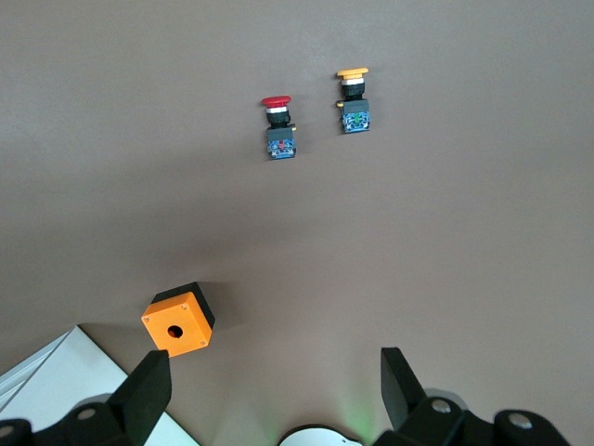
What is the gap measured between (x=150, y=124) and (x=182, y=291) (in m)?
0.243

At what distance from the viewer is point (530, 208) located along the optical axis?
53.7cm

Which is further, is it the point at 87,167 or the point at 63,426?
the point at 87,167

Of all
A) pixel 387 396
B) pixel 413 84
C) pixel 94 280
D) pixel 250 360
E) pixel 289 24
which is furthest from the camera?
pixel 250 360

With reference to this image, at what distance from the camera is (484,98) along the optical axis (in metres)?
0.480

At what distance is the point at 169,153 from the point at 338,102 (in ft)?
0.780

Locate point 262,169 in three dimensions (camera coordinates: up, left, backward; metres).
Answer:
(0.076, 0.051, -0.502)

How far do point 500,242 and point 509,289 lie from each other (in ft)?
0.289

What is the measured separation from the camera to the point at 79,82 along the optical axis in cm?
45.4

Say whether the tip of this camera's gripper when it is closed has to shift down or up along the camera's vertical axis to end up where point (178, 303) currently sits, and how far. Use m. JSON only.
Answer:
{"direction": "down", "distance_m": 0.051}

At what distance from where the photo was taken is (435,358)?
62.4cm

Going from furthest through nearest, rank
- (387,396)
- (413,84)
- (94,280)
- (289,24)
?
(94,280) → (413,84) → (289,24) → (387,396)

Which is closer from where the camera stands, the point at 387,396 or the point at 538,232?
the point at 387,396

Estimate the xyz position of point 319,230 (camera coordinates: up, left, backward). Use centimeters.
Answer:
(-1.0, -3.1, -53.5)

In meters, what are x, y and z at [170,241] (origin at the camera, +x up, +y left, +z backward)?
(-0.025, 0.191, -0.531)

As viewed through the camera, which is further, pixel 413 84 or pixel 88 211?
pixel 88 211

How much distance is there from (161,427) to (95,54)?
0.580m

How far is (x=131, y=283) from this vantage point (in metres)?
0.552

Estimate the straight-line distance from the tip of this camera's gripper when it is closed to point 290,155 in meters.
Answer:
0.342

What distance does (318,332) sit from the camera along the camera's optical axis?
595 millimetres

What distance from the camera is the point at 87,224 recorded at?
1.696 ft

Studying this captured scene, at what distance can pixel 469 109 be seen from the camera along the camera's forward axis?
1.590ft

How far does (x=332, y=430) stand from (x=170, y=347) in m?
0.356

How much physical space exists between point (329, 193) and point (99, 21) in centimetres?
36.0

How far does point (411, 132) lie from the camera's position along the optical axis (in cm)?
49.2

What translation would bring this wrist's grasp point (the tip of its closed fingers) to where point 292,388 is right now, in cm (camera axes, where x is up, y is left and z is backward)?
(-23.1, 0.0, -47.0)

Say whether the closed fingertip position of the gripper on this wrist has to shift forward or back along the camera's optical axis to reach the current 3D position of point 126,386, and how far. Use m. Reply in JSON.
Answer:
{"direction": "back", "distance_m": 0.044}
